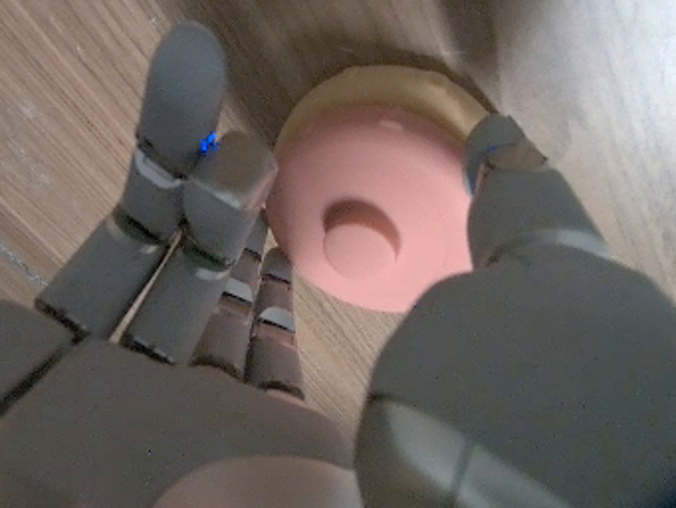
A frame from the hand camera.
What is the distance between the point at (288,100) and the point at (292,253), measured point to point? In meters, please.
approx 0.059 meters

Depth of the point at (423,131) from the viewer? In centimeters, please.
I'd say 14.1 centimeters.

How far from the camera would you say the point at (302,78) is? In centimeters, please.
I'd estimate 17.1 centimeters.

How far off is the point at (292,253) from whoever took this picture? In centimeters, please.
16.6 centimeters.

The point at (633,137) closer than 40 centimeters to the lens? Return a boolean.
True

